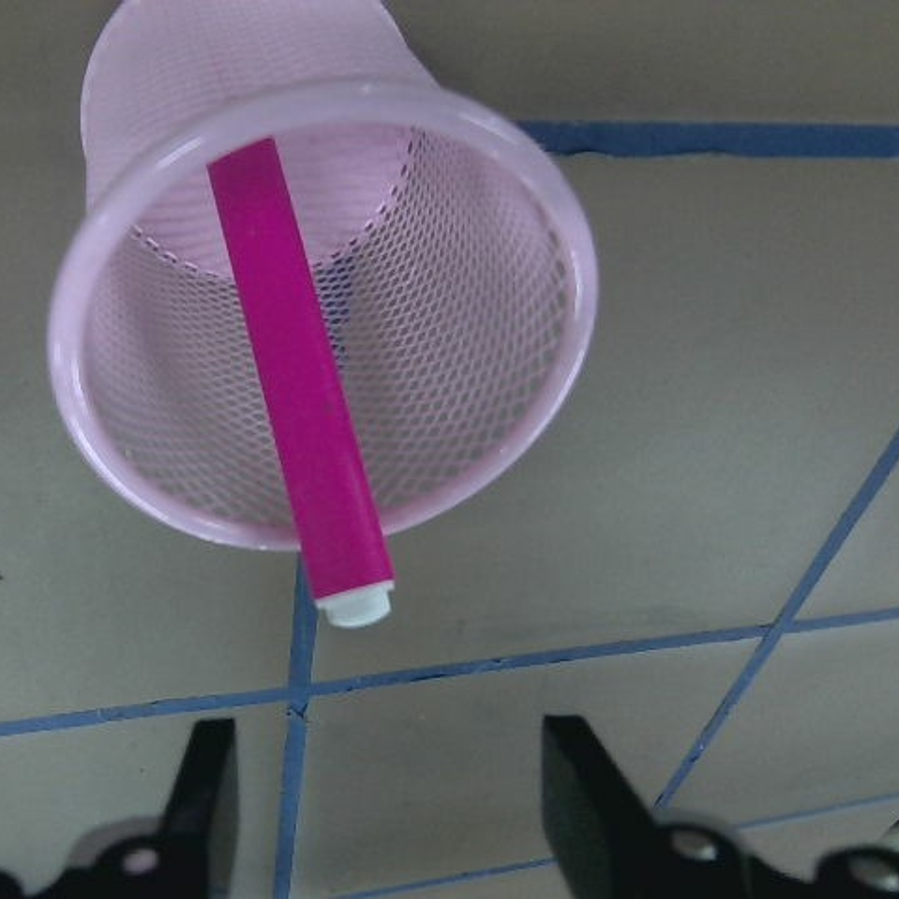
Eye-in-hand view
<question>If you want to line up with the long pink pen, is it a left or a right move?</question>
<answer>left</answer>
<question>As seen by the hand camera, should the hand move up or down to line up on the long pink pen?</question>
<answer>up</answer>
